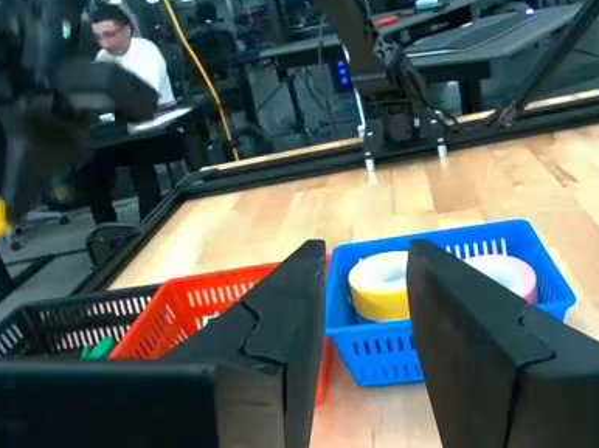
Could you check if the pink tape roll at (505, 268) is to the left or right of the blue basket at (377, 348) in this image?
right
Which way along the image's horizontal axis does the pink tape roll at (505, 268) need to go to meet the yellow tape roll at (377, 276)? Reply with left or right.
left
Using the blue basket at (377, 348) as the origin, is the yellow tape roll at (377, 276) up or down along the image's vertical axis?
up
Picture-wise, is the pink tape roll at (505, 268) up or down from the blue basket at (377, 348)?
up
